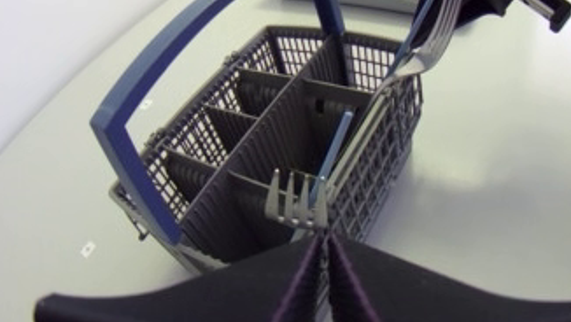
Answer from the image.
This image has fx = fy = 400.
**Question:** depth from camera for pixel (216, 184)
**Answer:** 25.7 centimetres

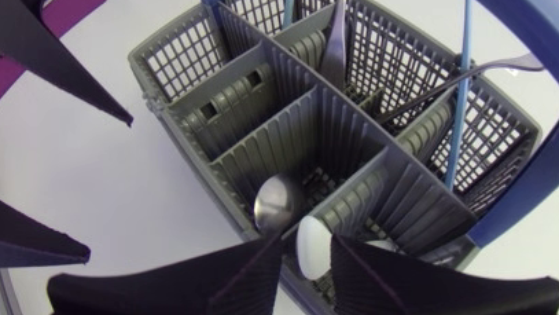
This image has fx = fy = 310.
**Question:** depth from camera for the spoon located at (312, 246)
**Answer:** 12.1 centimetres

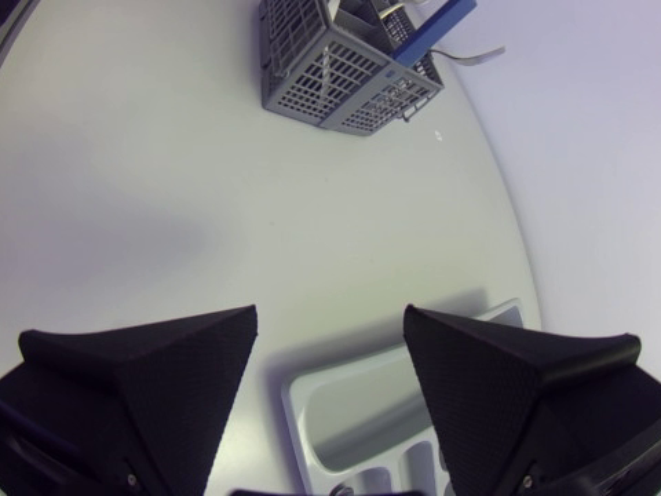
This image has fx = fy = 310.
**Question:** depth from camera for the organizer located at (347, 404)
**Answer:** 24.7 centimetres

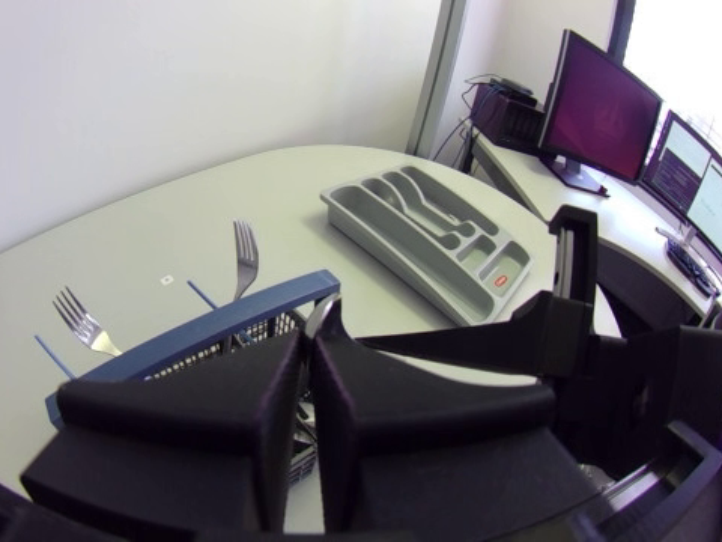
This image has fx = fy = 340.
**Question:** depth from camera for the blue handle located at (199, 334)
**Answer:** 16.7 centimetres

